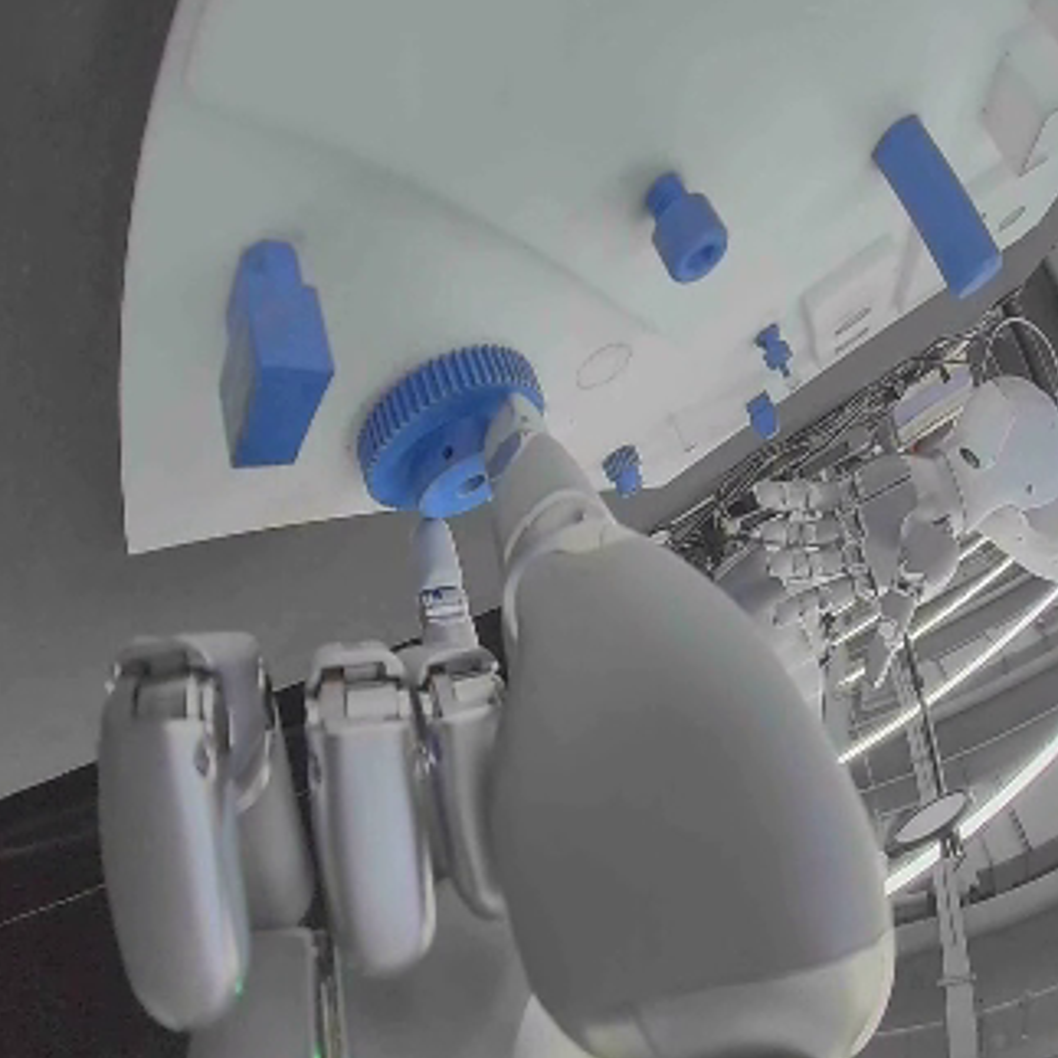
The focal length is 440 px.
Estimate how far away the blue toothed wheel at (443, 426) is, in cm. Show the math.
True size ≈ 5.0 cm
Opposite edges: (394, 508), (492, 346)
Size in pixels = √((492 − 394)² + (508 − 346)²) = 189 px
Distance = focal length × true size / size in pixels = 440 × 5.0 / 189 = 11.6 cm
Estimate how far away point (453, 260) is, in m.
0.08
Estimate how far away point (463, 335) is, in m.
0.10
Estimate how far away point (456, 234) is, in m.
0.07
